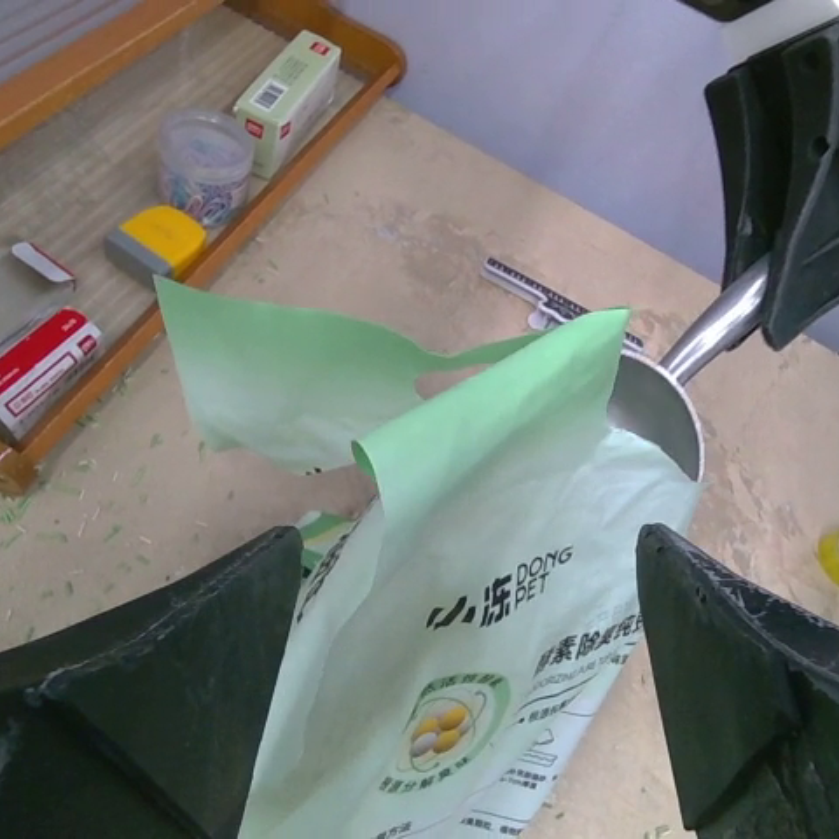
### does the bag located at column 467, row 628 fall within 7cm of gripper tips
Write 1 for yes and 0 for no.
1

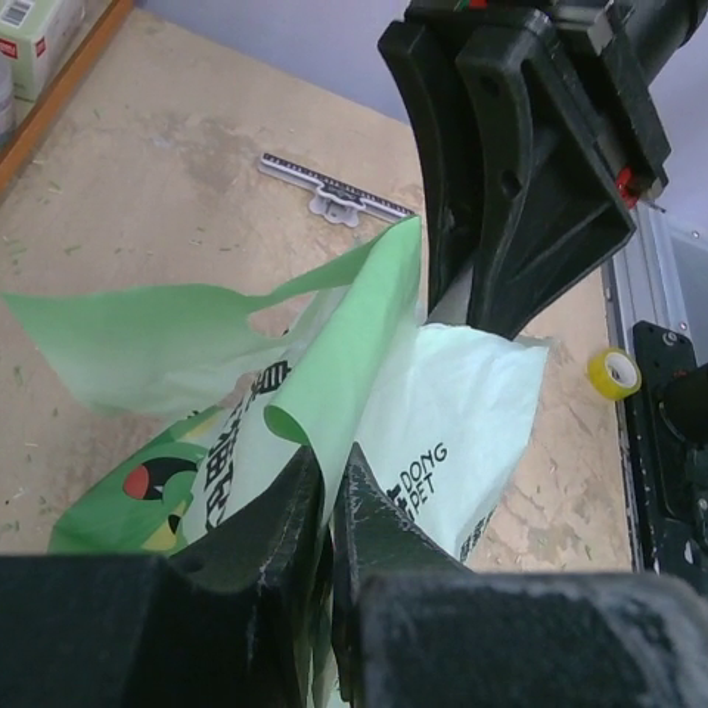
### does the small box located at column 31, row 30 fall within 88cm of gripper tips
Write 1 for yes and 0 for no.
1

